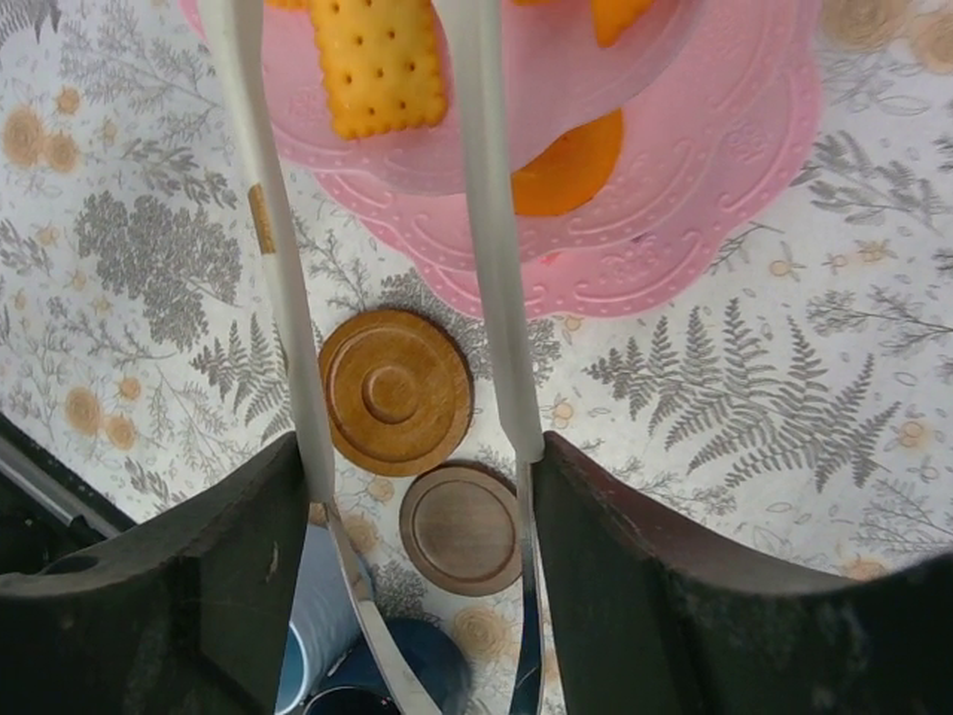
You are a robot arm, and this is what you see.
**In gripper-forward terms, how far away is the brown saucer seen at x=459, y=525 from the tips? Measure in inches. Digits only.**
4.2

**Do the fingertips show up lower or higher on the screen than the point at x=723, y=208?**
lower

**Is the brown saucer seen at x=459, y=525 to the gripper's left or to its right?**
right

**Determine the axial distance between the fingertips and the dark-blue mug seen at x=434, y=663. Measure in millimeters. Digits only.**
35

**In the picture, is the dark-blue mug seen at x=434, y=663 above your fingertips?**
no

